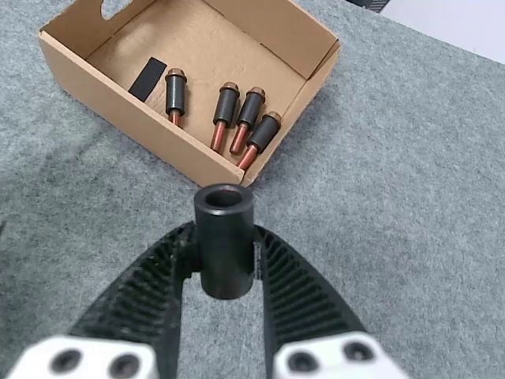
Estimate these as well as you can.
From the camera, how far is the flat black strip near (147, 79)? I need it in mm. Return JSON. -> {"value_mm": 344}
Actual length of the black sleeve near (225, 241), please. I need it in mm. Return JSON. -> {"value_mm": 43}
Measure how far the flat black strip near (147, 79) and the black sleeve near (225, 241) are from each other. I need it in mm. Return JSON. -> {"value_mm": 269}
What would you say the width of the black sleeve near (225, 241) is? I need it in mm. Return JSON. -> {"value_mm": 20}
